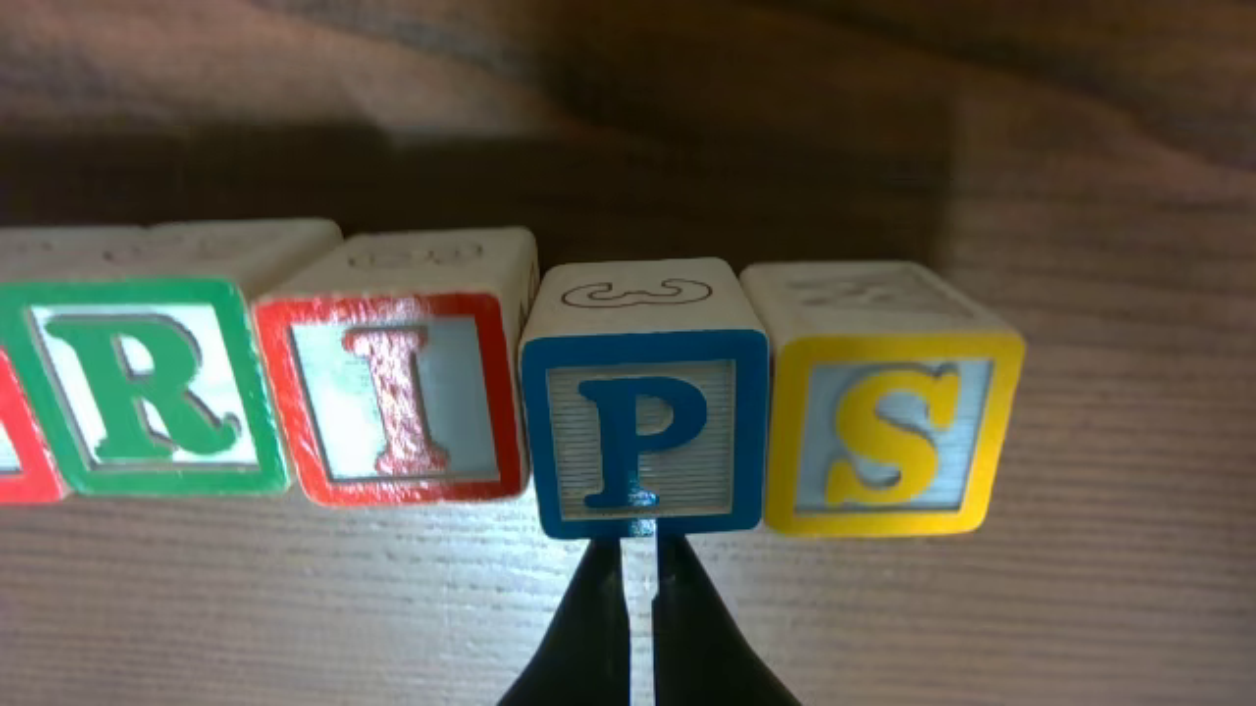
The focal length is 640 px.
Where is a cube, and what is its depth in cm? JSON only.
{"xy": [899, 355], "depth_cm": 7.6}
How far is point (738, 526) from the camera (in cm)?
8.4
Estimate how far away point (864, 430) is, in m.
0.079
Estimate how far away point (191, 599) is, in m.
0.130
